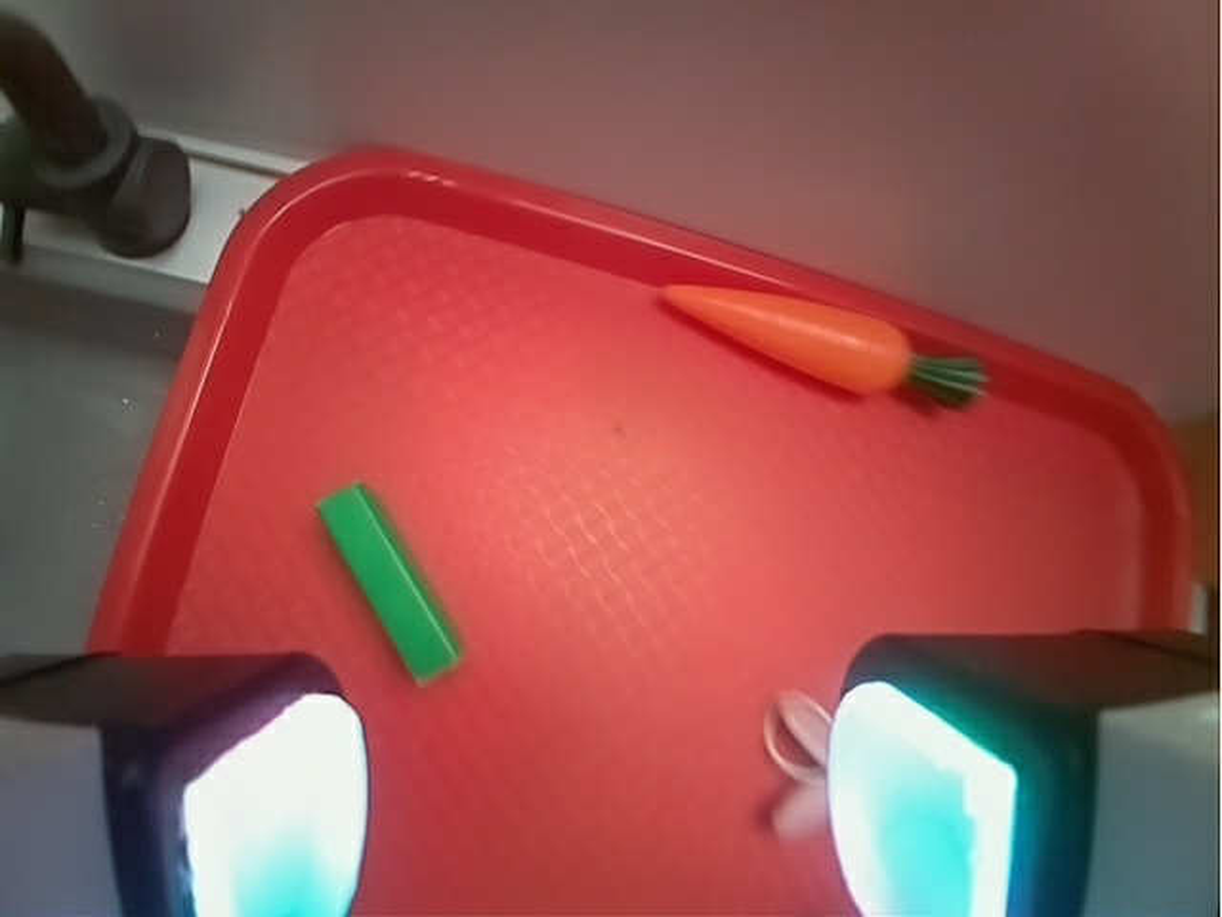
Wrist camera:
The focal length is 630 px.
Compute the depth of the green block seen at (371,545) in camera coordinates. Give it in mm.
191 mm
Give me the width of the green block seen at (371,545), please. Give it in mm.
17 mm
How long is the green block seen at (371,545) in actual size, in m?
0.062 m
